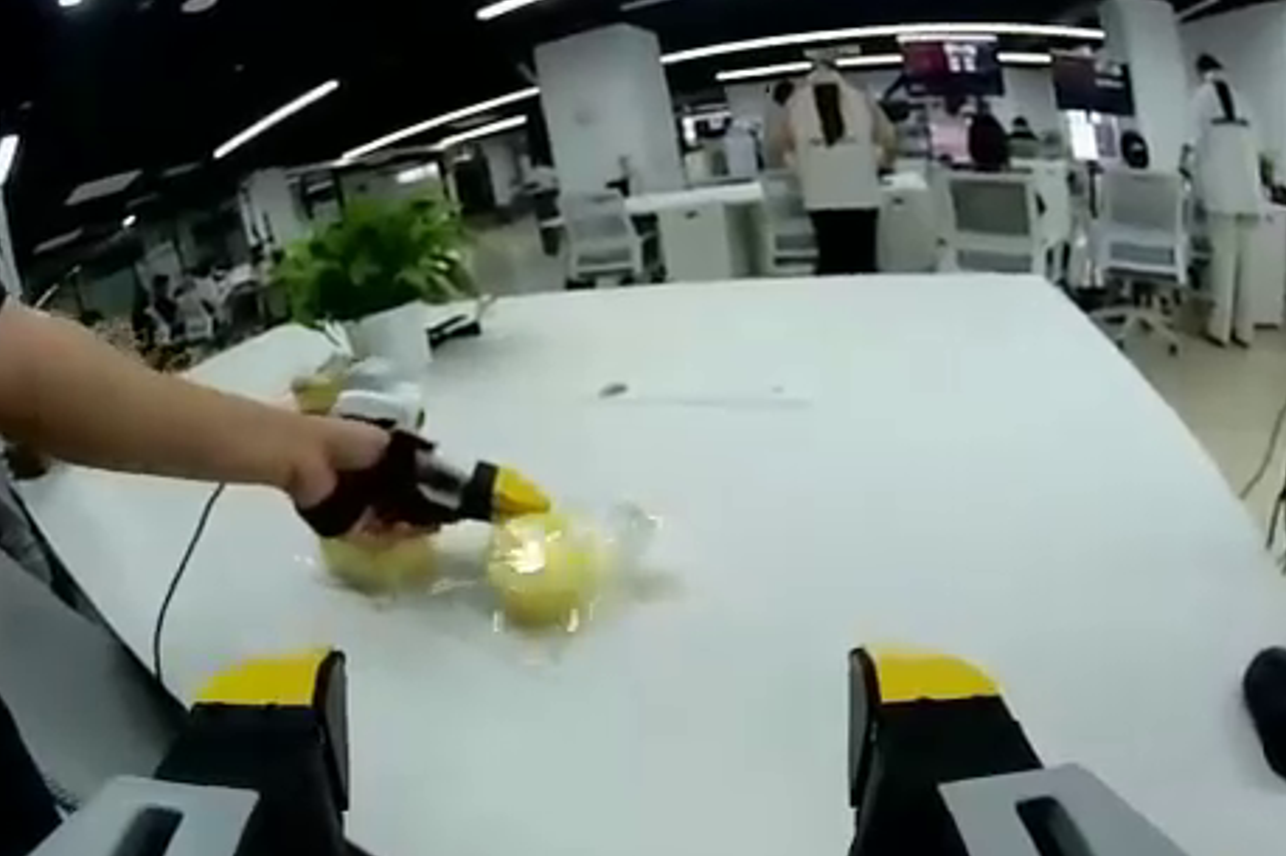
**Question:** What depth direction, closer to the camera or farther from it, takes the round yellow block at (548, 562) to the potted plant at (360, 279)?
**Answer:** Farther.

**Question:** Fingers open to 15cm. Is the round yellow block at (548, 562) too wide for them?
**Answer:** No.

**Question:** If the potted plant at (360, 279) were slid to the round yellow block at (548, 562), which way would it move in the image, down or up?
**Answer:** Down.

